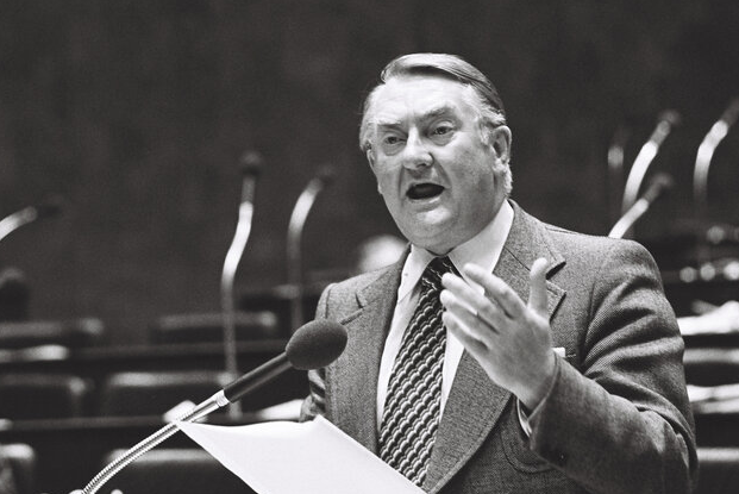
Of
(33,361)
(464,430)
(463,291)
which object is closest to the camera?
(463,291)

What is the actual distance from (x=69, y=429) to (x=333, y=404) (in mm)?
5169

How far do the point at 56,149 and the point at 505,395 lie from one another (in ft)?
54.3

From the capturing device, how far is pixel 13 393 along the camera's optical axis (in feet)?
36.0

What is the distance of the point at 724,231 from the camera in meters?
20.1

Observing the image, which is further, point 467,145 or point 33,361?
point 33,361

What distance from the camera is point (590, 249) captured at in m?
4.21

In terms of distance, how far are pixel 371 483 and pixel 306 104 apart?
1744 centimetres

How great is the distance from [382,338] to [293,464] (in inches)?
26.5

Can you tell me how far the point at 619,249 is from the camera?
4.16 meters

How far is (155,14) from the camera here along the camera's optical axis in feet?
67.8

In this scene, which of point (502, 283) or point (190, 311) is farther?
point (190, 311)

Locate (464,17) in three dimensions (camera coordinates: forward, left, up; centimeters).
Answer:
(2147, -81, 194)

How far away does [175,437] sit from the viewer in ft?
29.6

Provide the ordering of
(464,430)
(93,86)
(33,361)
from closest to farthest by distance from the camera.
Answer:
(464,430)
(33,361)
(93,86)

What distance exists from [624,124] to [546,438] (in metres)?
18.2

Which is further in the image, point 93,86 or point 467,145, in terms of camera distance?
point 93,86

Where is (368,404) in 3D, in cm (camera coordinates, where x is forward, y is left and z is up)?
(433, 0, -27)

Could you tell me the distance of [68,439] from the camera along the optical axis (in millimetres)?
9591

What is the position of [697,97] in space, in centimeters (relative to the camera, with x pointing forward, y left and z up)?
(2205, -286, 130)

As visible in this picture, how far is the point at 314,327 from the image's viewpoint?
3.80 meters

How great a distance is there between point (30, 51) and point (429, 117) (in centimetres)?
1631

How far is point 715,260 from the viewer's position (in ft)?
57.5
